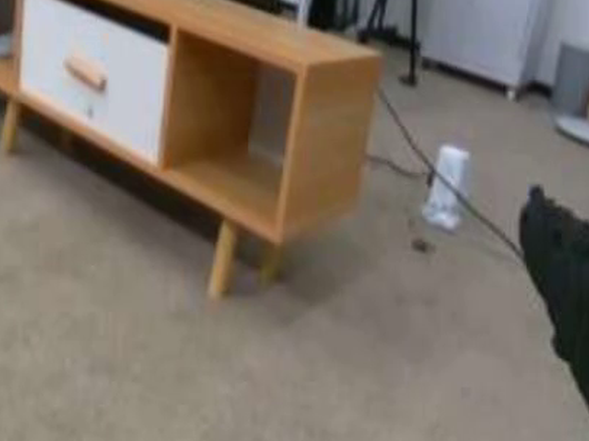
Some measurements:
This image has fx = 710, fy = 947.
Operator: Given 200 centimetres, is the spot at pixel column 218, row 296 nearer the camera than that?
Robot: yes
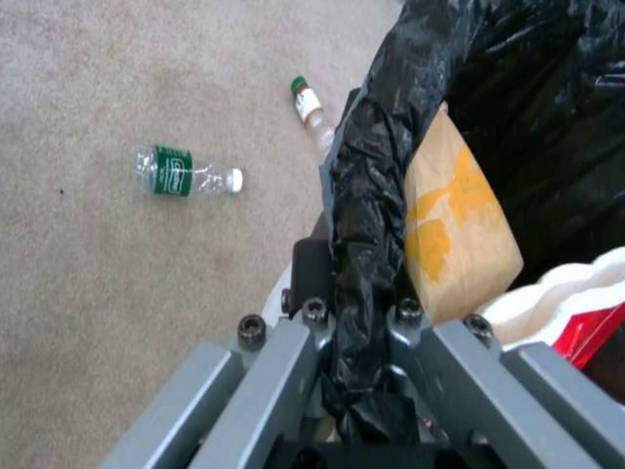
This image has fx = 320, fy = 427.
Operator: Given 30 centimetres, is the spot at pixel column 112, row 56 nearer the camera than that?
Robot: no
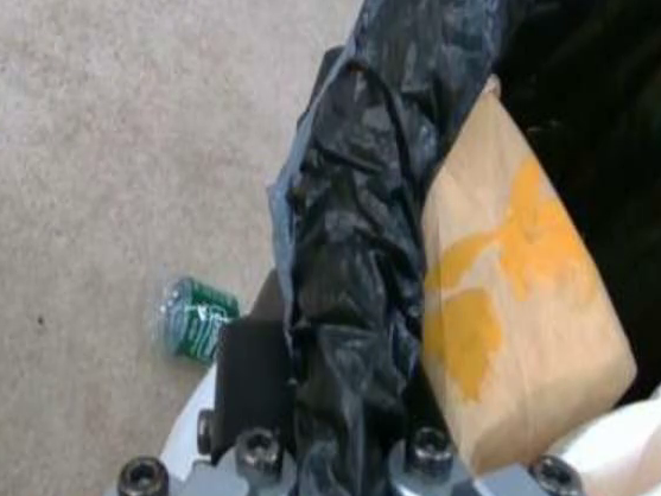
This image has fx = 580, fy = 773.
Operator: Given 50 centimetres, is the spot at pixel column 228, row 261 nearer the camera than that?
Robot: no
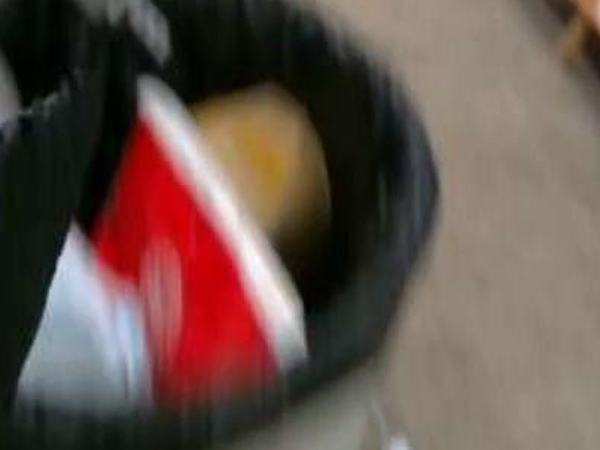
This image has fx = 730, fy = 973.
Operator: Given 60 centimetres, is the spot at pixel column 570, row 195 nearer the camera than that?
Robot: no
